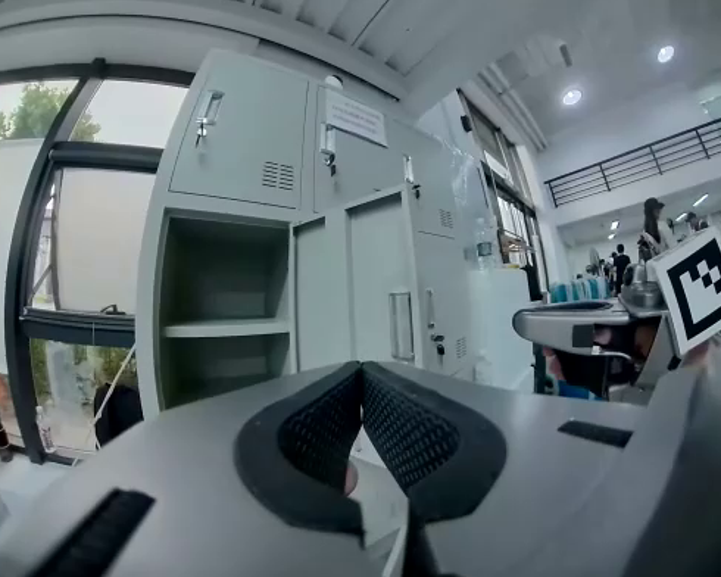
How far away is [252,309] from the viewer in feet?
2.412

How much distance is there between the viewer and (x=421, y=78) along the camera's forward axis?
3.935ft

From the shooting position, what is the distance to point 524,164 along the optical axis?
4.413 metres

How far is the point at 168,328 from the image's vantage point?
32.1 centimetres

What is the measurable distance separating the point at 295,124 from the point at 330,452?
59.9cm

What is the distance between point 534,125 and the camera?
3793 millimetres

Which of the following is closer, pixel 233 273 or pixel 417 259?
pixel 417 259

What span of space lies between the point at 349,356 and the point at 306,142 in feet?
1.579

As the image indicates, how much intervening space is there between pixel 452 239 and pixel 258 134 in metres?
0.677

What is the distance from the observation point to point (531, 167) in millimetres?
4285

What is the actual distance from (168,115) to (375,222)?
4.976 ft

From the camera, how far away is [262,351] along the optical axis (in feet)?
2.472

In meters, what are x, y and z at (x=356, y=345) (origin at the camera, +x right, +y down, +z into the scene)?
(-0.005, 0.088, 0.343)

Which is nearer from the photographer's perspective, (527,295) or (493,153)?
(527,295)

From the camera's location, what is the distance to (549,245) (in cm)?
413.5

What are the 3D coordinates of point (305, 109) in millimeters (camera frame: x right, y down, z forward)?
(-143, -457, 451)

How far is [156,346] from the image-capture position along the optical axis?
0.953ft

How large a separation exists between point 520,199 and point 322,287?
4891mm

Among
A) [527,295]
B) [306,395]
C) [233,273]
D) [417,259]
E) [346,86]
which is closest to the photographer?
[306,395]

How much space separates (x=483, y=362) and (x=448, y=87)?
1.839 metres

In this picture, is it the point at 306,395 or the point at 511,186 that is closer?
the point at 306,395

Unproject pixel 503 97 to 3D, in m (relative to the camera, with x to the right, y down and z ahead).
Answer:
(3.126, -3.925, 3.190)

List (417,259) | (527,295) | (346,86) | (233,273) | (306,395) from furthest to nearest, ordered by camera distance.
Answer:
(346,86) → (527,295) → (233,273) → (417,259) → (306,395)
